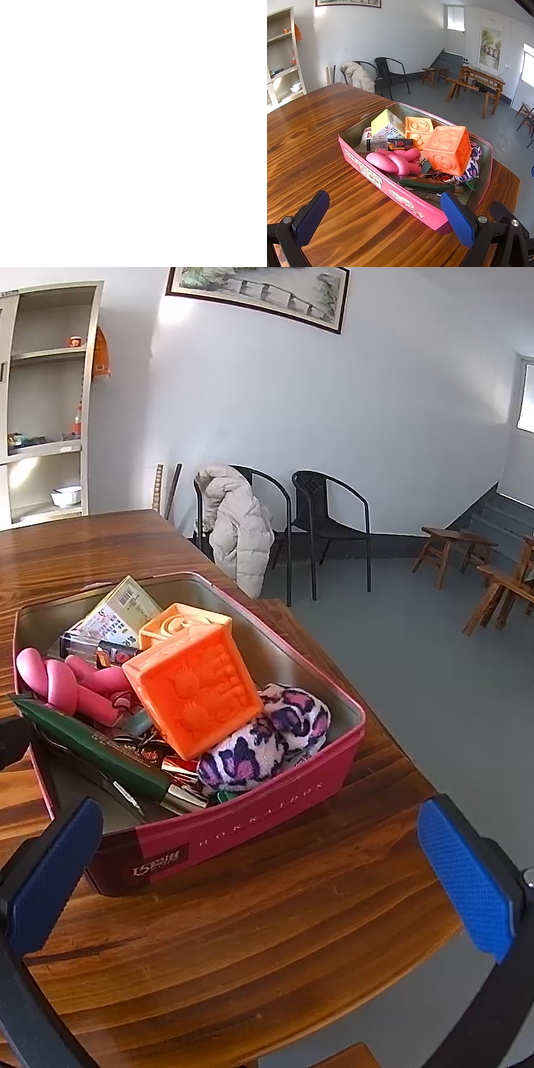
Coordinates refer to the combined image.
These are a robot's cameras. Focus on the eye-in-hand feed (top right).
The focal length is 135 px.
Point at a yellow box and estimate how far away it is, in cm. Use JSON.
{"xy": [386, 125], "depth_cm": 22.3}
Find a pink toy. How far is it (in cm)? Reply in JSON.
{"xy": [393, 161], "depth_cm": 17.2}
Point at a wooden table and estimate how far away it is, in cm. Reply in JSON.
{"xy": [284, 151], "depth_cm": 29.1}
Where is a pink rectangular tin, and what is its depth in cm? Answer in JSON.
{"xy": [400, 197], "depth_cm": 16.9}
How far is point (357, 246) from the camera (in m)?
0.148
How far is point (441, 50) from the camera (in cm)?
308.5
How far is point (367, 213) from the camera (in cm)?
18.5
